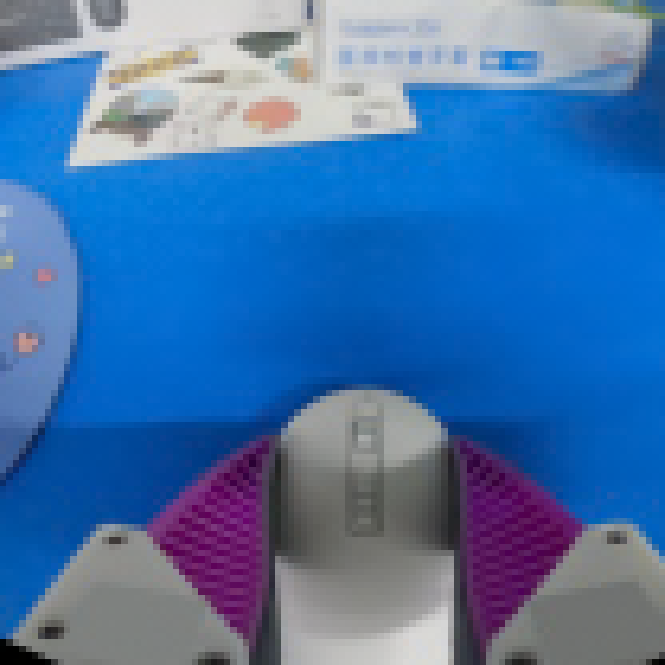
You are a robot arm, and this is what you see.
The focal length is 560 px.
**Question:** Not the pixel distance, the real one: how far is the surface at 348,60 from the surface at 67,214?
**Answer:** ~0.190 metres

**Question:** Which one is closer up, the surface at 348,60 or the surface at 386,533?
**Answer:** the surface at 386,533

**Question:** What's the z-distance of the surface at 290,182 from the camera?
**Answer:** ~0.287 metres

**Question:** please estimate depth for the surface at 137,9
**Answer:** ~0.332 metres

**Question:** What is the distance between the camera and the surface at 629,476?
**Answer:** ~0.202 metres

